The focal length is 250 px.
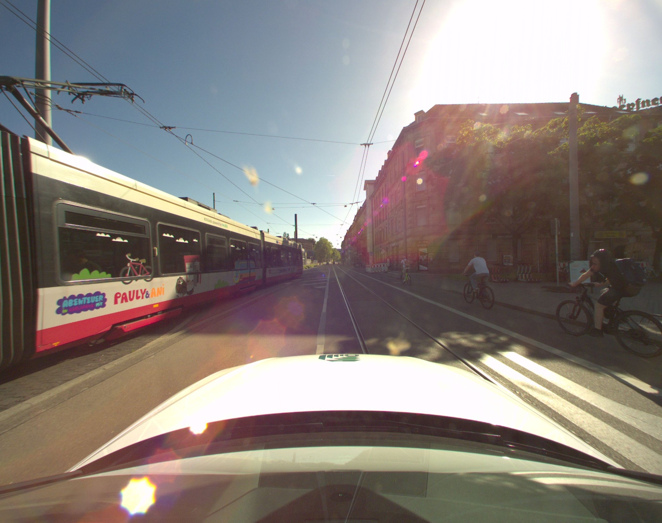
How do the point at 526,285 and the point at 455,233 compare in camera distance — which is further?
the point at 455,233

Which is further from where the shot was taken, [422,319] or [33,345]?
[422,319]

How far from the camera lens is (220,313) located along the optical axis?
23.5 feet

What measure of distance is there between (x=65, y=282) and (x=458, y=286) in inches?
564

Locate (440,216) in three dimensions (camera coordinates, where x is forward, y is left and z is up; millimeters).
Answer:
(24926, -10523, 4285)

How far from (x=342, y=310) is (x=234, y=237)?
5.34m

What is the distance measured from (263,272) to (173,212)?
25.1 feet

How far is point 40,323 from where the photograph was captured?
136 inches

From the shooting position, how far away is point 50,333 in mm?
3575

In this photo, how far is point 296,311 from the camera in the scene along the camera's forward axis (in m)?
7.67

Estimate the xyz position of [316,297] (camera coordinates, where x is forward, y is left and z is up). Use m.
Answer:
(10.69, 0.82, -1.58)

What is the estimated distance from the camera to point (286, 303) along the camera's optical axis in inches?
362

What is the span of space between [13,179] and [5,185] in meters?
0.11

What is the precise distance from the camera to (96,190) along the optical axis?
426cm

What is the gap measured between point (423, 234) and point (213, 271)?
21830 mm

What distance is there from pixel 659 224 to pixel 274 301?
86.9 feet

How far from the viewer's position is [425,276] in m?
21.3

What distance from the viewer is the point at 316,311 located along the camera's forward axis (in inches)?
295

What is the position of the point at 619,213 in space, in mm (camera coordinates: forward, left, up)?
(19819, -22684, 3677)

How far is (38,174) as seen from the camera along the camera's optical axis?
11.5ft

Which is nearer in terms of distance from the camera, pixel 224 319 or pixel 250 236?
pixel 224 319

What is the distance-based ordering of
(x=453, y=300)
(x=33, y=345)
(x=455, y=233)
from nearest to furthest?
(x=33, y=345) → (x=453, y=300) → (x=455, y=233)

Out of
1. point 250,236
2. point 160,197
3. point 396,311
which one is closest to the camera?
point 160,197
